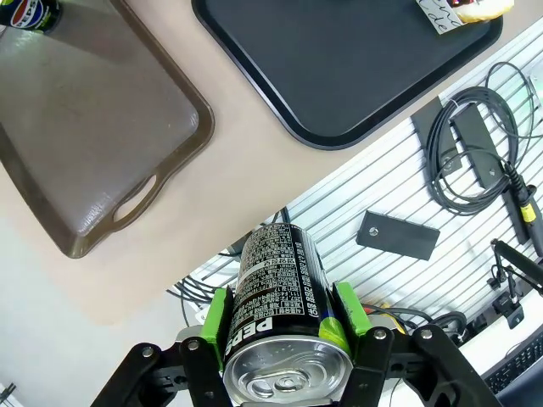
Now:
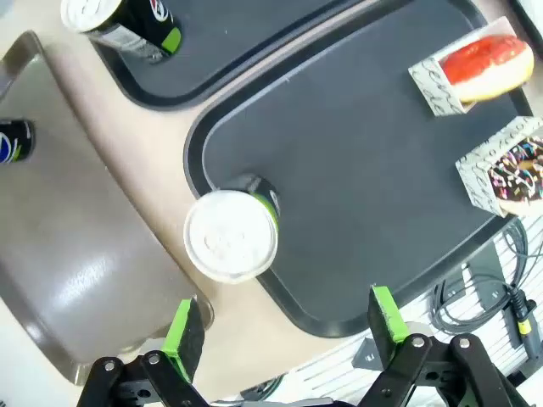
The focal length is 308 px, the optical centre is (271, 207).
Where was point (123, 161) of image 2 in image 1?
[139, 11]
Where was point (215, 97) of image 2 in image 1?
out of view
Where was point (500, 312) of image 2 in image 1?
[501, 196]
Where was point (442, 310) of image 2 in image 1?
[442, 182]
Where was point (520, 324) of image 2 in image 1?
[523, 209]
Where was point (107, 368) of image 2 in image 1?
on the gripper
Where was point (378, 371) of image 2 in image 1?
[385, 255]
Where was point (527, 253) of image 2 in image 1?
[517, 134]
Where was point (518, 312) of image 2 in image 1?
[519, 193]
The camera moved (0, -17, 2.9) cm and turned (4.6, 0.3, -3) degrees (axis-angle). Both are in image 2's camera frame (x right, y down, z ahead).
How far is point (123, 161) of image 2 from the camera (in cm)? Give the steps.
Same point in image 1: (139, 11)
Lens distortion: too large to triangulate
Estimated depth ≈ 27.6 cm
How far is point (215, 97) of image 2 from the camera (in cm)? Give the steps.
Same point in image 1: out of view, so can't triangulate
Estimated depth ≈ 26.0 cm
